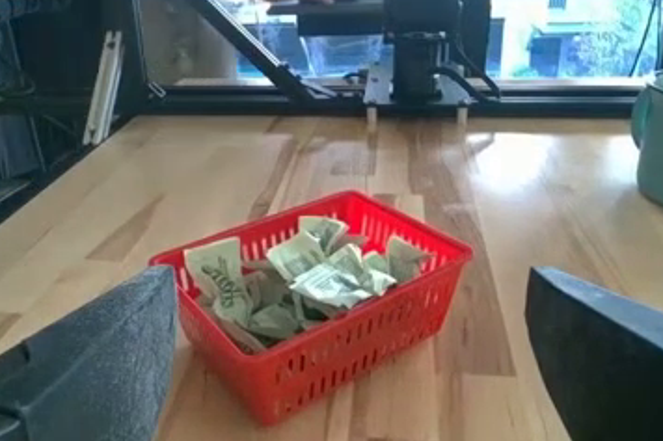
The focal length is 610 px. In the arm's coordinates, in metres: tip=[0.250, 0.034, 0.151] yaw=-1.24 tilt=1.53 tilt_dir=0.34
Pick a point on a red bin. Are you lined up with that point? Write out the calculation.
Red bin: pixel (282, 378)
Spot straight below the gripper: below the picture
Offset right in the picture ≈ -0.028 m
Offset up in the picture ≈ 0.141 m
Picture right, in the arm's axes = (cos(yaw), sin(yaw)) = (cos(-1.24), sin(-1.24)) = (0.325, -0.946)
Picture up, in the arm's axes = (-sin(yaw), cos(yaw)) = (0.946, 0.325)
Move = offset right * picture right + offset up * picture up = -0.028 * (0.325, -0.946) + 0.141 * (0.946, 0.325) = (0.124, 0.072) m
Goal = tip + move = (0.250, 0.034) + (0.124, 0.072) = (0.374, 0.106) m
Length of the move = sqrt(0.124^2 + 0.072^2) = 0.143 m
Lined up (within 0.02 m)? 0.143 >= 0.02, so no
